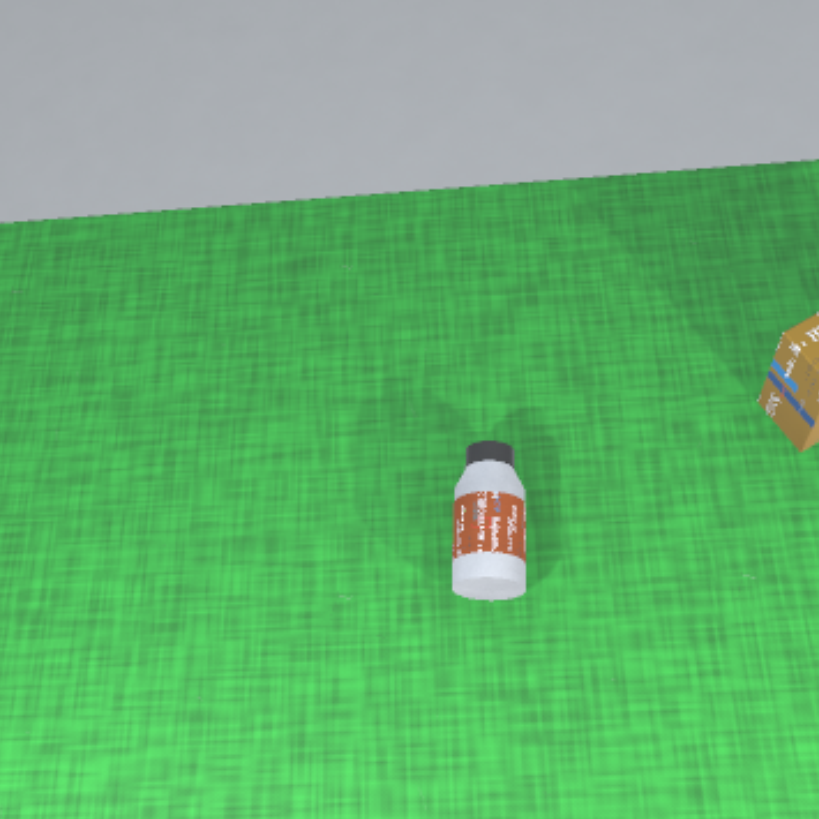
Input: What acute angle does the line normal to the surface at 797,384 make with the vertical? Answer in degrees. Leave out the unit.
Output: 90
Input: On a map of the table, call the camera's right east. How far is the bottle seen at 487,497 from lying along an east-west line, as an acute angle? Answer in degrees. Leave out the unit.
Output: 88
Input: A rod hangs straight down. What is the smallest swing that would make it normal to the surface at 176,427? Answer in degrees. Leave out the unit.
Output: 0
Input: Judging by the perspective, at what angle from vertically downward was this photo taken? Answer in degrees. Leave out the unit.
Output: 27
